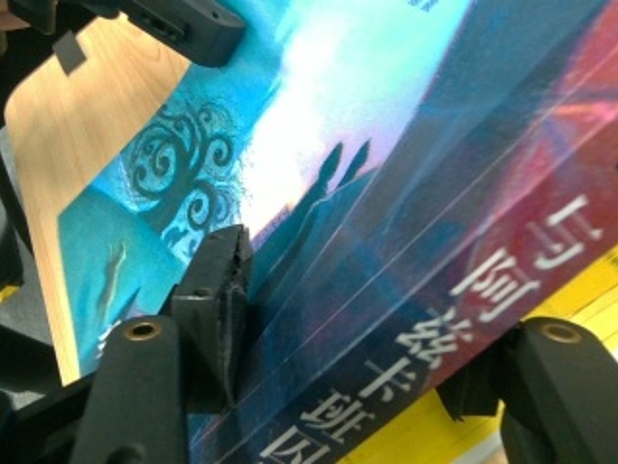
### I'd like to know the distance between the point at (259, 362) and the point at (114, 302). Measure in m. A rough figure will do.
About 0.14 metres.

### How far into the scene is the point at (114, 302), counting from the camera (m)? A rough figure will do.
About 0.19 metres.

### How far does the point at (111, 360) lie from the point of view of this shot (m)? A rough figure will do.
About 0.06 metres.

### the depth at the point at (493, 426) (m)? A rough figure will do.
About 0.13 metres.

